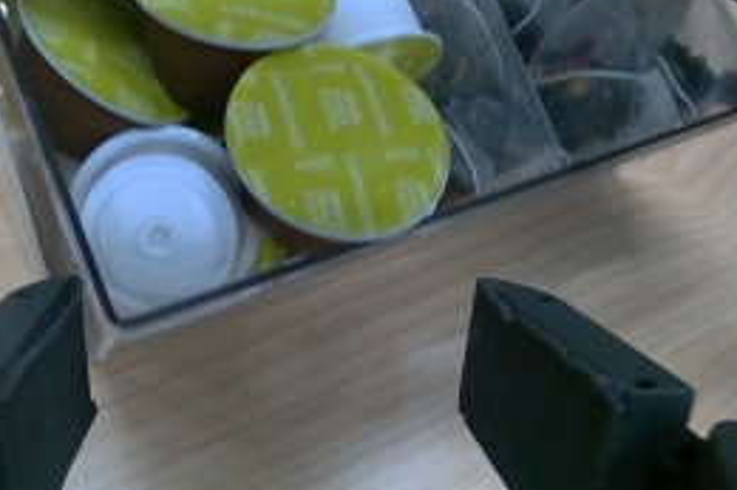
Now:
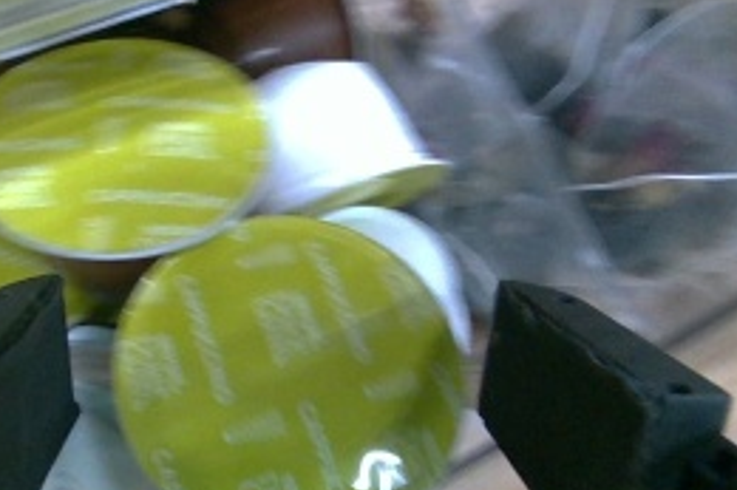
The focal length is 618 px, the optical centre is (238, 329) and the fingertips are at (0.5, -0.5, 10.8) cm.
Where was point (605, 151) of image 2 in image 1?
[550, 61]
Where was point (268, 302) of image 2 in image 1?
[329, 93]
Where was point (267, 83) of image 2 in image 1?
out of view
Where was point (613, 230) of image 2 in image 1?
[551, 111]
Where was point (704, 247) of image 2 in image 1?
[608, 138]
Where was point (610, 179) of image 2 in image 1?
[552, 78]
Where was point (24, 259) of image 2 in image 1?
[143, 71]
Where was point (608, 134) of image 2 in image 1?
[552, 48]
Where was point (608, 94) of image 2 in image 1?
[554, 27]
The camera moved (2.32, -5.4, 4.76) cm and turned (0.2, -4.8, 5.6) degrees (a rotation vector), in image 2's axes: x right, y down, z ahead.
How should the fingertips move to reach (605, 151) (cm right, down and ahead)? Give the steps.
Match in image 1: (550, 61)
Lens distortion: small
Without the rotation = (550, 61) rotated by (-0.2, 4.8, -5.6) degrees = (588, 18)
Parallax in y = 18 - 151 = -133 px
Pixels from centre = 18 - 329 = -311 px
Depth = (focal length * move down - pixels from centre * move ahead) / parallax = (618 * (-5.4) - (-311) * 4.76) / (-133) = (-3337.2 - (-1480.36)) / (-133) = -1856.84 / (-133) = 14.0 cm
Right of the camera = (x - centre x) * depth / focal length = (605 - 238) * 14.0 / 618 = 8.3 cm
Down from the camera = (y - centre y) * depth / focal length = (151 - 329) * 14.0 / 618 = -4.0 cm
Offset = (right, down, depth) - fingertips = (8.3, -4.0, 14.0) - (0.5, -0.5, 10.8) = (7.8, -3.5, 3.2) cm
If I closed now, would that point be between the fingertips? no
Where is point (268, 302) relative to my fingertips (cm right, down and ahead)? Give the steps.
Match in image 1: (329, 93)
Lens distortion: small
Without the rotation = (329, 93) rotated by (-0.2, 4.8, -5.6) degrees = (359, 82)
Parallax in y = 82 - 302 = -220 px
Pixels from centre = 82 - 329 = -247 px
Depth = (focal length * move down - pixels from centre * move ahead) / parallax = (618 * (-5.4) - (-247) * 4.76) / (-220) = (-3337.2 - (-1175.72)) / (-220) = -2161.48 / (-220) = 9.8 cm
Right of the camera = (x - centre x) * depth / focal length = (268 - 238) * 9.8 / 618 = 0.5 cm
Down from the camera = (y - centre y) * depth / focal length = (302 - 329) * 9.8 / 618 = -0.4 cm
Offset = (right, down, depth) - fingertips = (0.5, -0.4, 9.8) - (0.5, -0.5, 10.8) = (0.0, 0.1, -1.0) cm
If I closed now, would that point be between the fingertips? yes
